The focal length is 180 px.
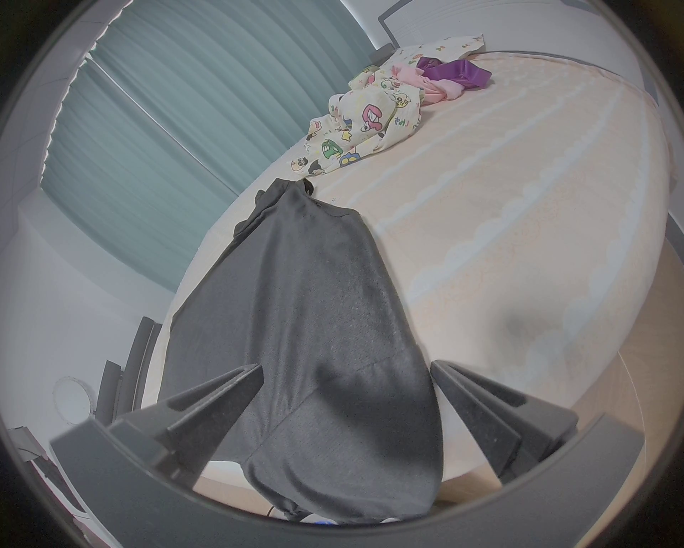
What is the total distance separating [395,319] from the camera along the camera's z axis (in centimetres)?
10.6

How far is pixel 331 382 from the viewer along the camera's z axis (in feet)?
0.355

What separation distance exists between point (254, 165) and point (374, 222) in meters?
1.624

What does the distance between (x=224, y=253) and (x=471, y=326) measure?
48.8 centimetres

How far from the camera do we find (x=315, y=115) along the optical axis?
118.6 cm

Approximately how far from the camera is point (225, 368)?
17.5 centimetres

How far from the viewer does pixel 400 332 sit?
0.102m

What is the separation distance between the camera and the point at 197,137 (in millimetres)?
1015

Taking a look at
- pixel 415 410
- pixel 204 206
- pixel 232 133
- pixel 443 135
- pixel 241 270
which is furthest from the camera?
pixel 204 206

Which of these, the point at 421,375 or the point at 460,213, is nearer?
the point at 421,375

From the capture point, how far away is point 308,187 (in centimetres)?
30.7

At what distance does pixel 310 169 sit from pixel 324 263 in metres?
0.268

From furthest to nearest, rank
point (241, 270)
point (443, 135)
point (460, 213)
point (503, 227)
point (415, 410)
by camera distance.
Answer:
point (241, 270), point (443, 135), point (460, 213), point (503, 227), point (415, 410)

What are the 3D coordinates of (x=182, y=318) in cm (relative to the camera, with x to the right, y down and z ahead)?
(-43.2, 12.1, 39.6)

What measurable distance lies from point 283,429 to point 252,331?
0.340ft

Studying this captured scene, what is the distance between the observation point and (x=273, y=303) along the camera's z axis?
0.604 ft

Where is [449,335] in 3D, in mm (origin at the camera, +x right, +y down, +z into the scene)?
(60, 34, 91)

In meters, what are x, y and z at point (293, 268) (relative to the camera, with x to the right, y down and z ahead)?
(-0.054, -0.007, 0.200)

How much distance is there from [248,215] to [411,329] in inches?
23.00

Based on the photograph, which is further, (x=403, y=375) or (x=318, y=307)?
(x=318, y=307)

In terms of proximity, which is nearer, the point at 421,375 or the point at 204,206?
the point at 421,375

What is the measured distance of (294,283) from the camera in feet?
0.598

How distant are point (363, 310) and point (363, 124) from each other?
27.1 centimetres
